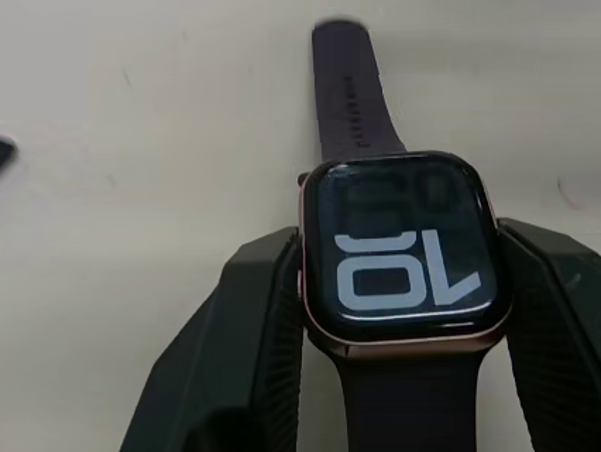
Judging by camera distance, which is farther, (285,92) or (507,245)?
(285,92)

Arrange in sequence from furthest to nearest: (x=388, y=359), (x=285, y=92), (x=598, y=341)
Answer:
(x=285, y=92) → (x=388, y=359) → (x=598, y=341)

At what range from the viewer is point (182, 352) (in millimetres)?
69

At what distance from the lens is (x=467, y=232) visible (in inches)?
3.71

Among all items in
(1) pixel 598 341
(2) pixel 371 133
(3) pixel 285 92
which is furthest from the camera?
(3) pixel 285 92

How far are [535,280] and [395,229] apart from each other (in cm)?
2.6

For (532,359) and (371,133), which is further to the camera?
(371,133)

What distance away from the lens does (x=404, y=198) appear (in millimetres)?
101

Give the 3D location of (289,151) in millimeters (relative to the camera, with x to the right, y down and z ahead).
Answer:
(-3, -22, 163)

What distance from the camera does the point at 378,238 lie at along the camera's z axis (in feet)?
0.314

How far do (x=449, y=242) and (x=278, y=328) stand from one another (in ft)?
0.115

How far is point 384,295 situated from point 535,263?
0.078ft

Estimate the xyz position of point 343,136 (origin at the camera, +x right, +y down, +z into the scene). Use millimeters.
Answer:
(10, -22, 136)

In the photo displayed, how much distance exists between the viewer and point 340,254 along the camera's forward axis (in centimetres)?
9.4

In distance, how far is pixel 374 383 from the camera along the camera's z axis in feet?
0.297

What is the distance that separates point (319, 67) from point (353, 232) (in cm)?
8.5

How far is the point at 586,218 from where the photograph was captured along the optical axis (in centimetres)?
14.6

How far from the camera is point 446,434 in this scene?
0.090 meters

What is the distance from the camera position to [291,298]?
0.088m

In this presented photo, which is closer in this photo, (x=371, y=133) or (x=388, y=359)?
(x=388, y=359)

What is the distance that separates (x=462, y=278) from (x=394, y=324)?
0.045 feet

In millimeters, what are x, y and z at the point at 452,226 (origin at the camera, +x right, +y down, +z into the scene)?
(26, 0, 95)
